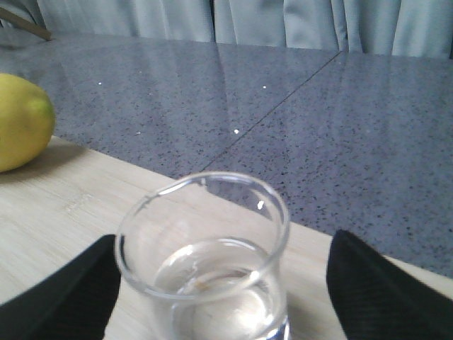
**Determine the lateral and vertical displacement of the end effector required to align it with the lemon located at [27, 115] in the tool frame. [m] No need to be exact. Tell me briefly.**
Go 0.13 m left and 0.02 m up.

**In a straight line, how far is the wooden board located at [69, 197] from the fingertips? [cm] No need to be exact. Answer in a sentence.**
Measured from the fingertips, the wooden board located at [69, 197] is 14 cm away.

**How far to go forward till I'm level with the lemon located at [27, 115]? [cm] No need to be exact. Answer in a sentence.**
The approach-axis offset between the TCP and the lemon located at [27, 115] is 12 cm.

